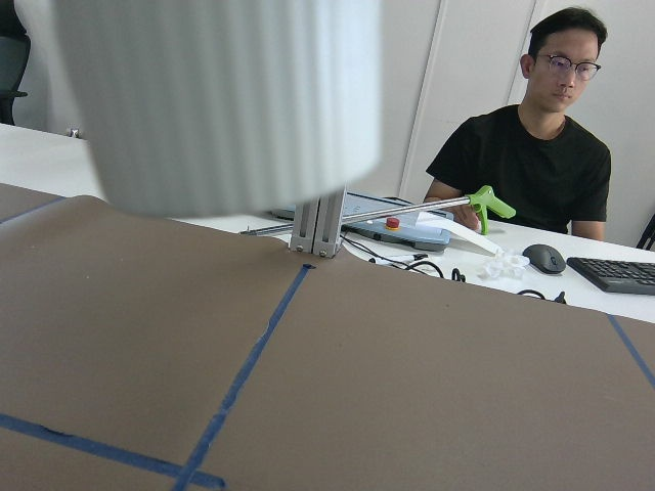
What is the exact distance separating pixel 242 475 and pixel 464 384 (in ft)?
0.741

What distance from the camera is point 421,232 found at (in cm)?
103.0

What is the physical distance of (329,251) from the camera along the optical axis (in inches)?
25.27

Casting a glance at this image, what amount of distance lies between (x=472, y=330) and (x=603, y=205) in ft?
3.474

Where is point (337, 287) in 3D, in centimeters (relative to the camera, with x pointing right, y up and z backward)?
(1.0, -5.4, -58.4)

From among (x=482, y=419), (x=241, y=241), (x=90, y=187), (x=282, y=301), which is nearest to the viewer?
(x=482, y=419)

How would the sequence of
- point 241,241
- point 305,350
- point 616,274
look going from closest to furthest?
point 305,350 < point 241,241 < point 616,274

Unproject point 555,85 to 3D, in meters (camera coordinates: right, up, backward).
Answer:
(0.609, 0.427, -1.272)

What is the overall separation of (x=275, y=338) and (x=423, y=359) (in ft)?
0.486

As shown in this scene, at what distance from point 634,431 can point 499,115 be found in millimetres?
1179

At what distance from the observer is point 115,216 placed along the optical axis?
0.687 m

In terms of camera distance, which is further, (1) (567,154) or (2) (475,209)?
(1) (567,154)

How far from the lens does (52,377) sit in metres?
0.373

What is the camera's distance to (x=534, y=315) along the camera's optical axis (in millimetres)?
593

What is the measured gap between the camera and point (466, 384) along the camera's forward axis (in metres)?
0.444

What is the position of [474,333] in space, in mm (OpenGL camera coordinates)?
(163, -101, -532)

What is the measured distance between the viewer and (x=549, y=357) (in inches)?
20.08

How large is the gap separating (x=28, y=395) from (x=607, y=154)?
58.43 inches

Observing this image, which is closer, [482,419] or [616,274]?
[482,419]

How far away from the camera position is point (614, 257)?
116.9 centimetres

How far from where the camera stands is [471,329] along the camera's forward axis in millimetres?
538

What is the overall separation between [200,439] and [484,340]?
0.324 metres

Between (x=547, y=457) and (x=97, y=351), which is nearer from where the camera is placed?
(x=547, y=457)
